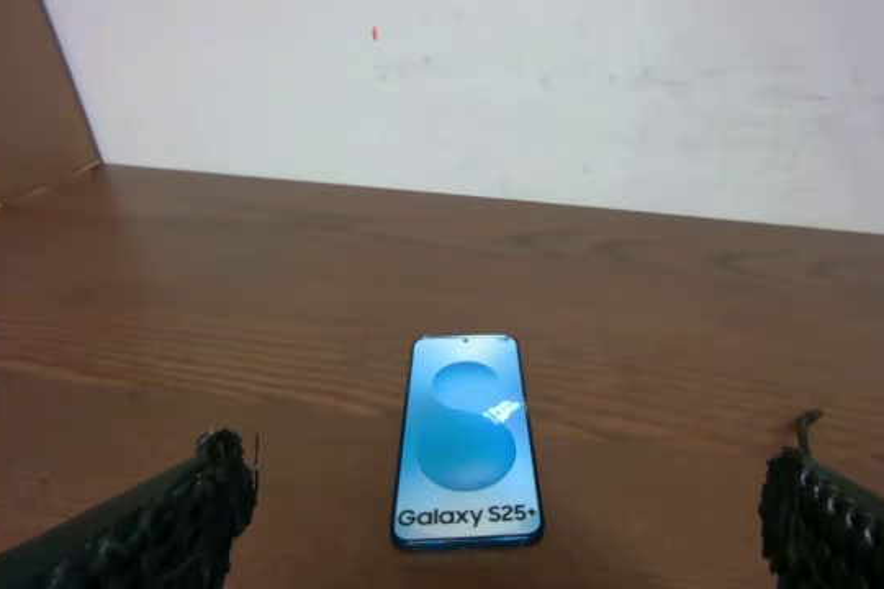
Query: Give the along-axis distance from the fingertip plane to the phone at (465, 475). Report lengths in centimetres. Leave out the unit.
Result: 14.2
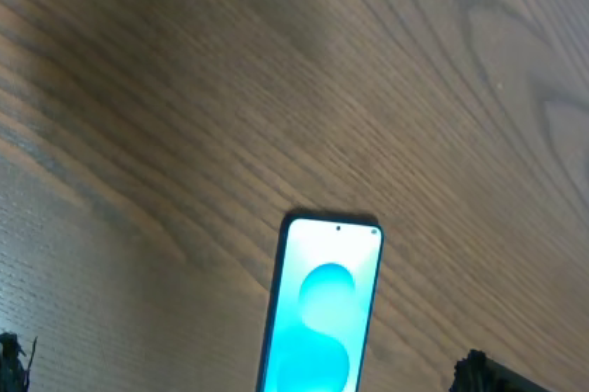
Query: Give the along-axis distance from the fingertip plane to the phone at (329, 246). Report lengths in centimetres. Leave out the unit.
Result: 18.2
